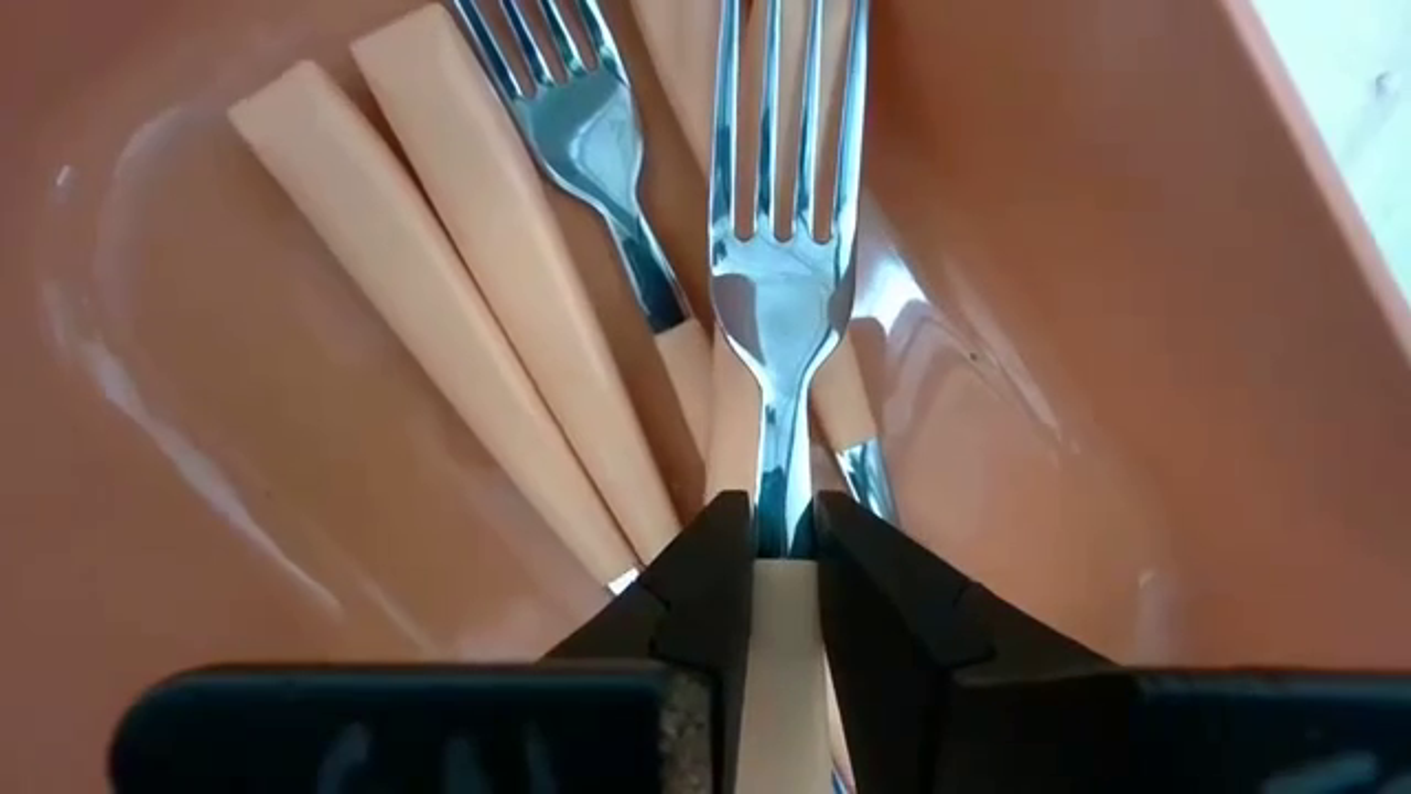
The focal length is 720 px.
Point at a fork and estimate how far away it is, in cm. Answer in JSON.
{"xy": [576, 120], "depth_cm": 13.2}
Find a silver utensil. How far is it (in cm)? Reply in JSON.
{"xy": [781, 279], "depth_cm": 10.7}
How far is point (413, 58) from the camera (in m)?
0.12
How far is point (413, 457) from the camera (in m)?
0.15
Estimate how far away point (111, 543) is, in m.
0.14
